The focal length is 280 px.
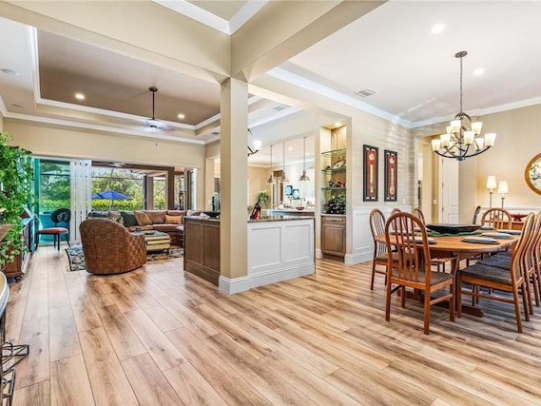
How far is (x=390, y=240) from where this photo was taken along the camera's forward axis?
2811mm

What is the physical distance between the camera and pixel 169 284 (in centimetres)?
383

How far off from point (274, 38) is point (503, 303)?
375 cm

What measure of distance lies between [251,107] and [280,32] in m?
3.14

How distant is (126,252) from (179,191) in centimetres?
649

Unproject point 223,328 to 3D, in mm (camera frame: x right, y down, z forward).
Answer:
(-410, 1110, 2510)

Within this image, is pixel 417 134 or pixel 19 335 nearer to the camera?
pixel 19 335

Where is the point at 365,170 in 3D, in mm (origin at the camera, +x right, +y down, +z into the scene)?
(1814, -615, 5347)

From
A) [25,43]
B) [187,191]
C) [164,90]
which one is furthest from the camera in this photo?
[187,191]

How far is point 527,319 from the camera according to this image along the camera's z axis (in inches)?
102

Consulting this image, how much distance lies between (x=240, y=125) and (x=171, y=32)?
3.88 ft

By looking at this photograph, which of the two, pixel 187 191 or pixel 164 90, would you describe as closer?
pixel 164 90

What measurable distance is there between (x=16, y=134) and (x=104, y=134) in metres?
1.65

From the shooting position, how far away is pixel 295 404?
1.57 metres

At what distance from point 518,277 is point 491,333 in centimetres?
65

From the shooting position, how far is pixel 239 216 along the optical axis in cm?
351

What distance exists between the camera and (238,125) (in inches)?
138

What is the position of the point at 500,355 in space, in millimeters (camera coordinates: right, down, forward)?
(1680, 1111, 2027)

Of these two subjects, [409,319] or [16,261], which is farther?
[16,261]

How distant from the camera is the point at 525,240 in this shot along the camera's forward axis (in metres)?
2.48

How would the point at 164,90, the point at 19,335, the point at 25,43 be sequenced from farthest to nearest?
the point at 164,90 > the point at 25,43 > the point at 19,335

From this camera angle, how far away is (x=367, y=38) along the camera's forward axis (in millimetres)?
3251

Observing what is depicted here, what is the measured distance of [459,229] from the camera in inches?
131
